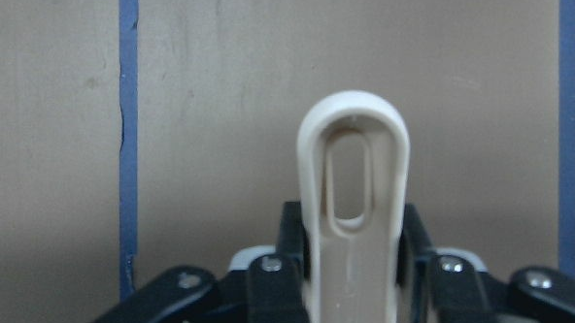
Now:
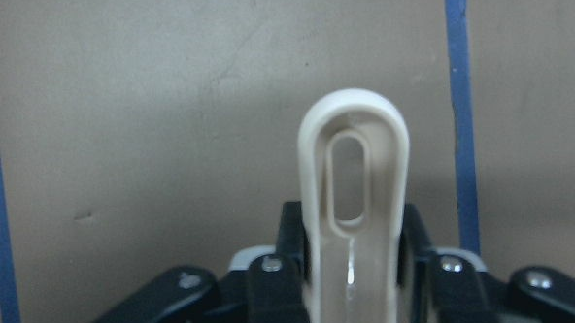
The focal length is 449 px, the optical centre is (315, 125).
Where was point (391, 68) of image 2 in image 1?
[67, 71]
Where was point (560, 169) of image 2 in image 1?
[213, 172]
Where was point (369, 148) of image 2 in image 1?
moved
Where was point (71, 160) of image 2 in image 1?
out of view
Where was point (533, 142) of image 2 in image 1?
[190, 146]
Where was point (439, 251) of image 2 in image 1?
on the gripper
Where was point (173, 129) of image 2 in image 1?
out of view
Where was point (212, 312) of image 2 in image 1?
on the gripper
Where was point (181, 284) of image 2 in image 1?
on the gripper
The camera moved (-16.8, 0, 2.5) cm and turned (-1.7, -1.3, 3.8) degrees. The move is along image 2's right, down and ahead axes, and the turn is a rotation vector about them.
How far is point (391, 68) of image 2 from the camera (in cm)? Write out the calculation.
In image 1: (67, 71)
Lens distortion: small
With the camera's turn undone = (67, 71) rotated by (1.7, 1.3, -3.8) degrees = (76, 74)
Parallax in x = 76 - 391 = -315 px
Pixels from centre = 76 - 315 = -239 px
Depth = (focal length * move right - pixels from centre * move ahead) / parallax = (449 * (-16.8) - (-239) * 2.5) / (-315) = (-7543.2 - (-597.5)) / (-315) = -6945.7 / (-315) = 22.0 cm
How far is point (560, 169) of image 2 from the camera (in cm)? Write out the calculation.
In image 1: (213, 172)
Lens distortion: small
With the camera's turn undone = (213, 172) rotated by (1.7, 1.3, -3.8) degrees = (227, 165)
Parallax in x = 227 - 560 = -333 px
Pixels from centre = 227 - 315 = -88 px
Depth = (focal length * move right - pixels from centre * move ahead) / parallax = (449 * (-16.8) - (-88) * 2.5) / (-333) = (-7543.2 - (-220)) / (-333) = -7323.2 / (-333) = 22.0 cm
